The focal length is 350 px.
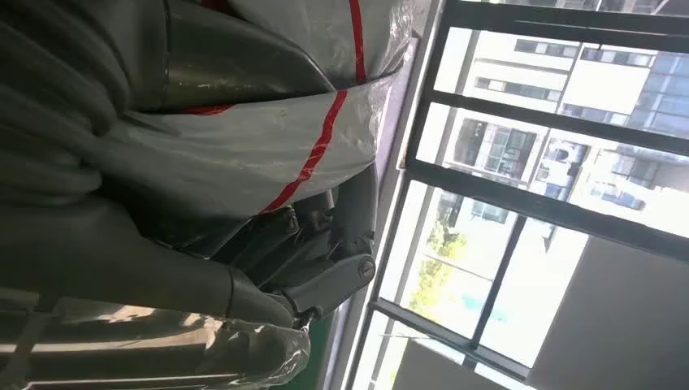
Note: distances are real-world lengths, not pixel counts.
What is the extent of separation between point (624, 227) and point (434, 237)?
94.4 cm

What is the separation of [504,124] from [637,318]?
1.123 metres

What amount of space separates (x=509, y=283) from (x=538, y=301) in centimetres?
16.7

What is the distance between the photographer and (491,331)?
1995mm

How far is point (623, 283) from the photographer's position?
58.99 inches

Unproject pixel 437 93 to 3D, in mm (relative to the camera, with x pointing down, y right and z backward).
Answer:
(-639, 568, -2107)

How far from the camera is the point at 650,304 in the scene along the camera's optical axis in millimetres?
1452

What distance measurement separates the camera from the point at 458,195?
82.85 inches

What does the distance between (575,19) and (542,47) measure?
0.188 meters

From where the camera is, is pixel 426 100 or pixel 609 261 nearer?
pixel 609 261

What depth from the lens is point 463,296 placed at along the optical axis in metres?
2.115

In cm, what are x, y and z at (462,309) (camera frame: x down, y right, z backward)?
(67.0, 72.4, -211.6)

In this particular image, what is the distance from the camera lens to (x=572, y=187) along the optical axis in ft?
6.161

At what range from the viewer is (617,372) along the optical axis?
148.3 cm

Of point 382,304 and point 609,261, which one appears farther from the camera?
point 382,304

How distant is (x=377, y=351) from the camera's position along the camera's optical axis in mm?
2303

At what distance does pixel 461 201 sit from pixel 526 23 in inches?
40.79

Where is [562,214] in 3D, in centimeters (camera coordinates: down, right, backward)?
(7.9, 114.4, -181.2)

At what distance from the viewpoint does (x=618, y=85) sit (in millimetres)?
1763

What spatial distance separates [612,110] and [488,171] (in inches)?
26.03
